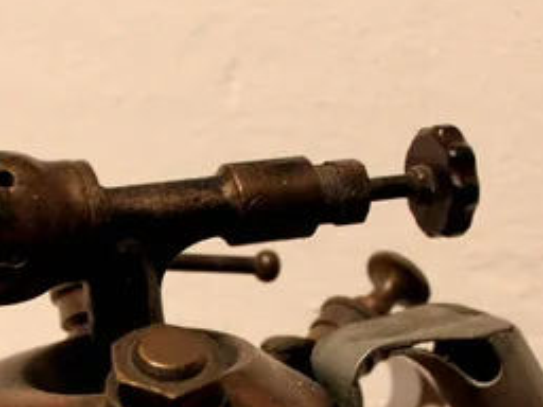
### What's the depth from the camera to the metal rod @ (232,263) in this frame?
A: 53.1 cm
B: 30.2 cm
A: 53.1 cm

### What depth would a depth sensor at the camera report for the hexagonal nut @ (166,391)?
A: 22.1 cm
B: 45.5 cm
B: 45.5 cm

